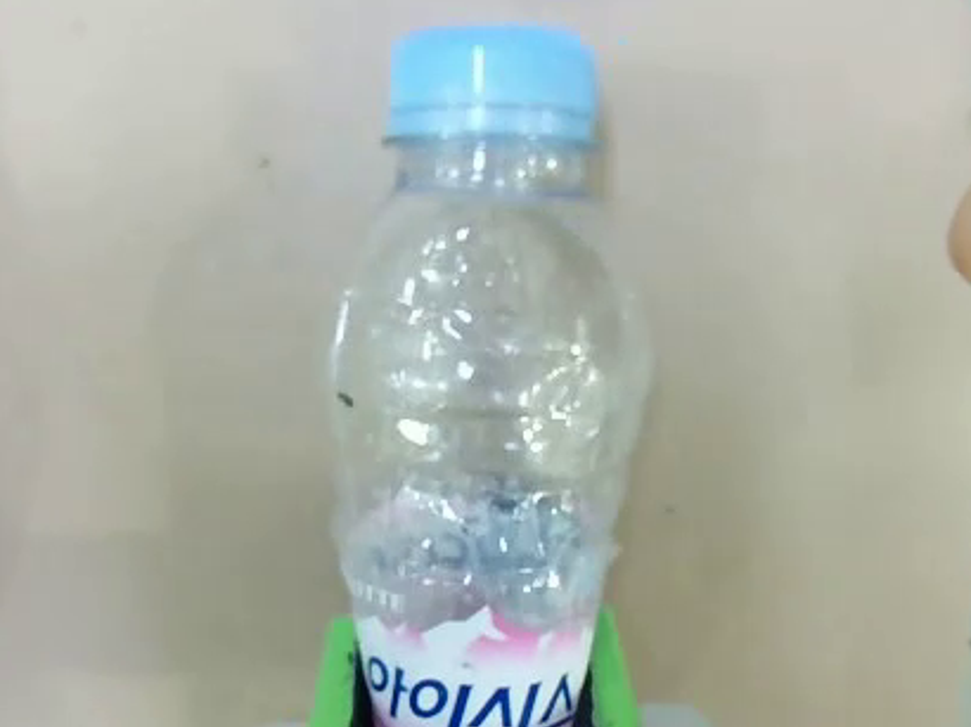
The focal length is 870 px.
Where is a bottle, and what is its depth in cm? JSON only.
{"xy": [489, 335], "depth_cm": 10.6}
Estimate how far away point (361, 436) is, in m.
0.114
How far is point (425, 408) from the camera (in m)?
0.108
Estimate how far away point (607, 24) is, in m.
0.145
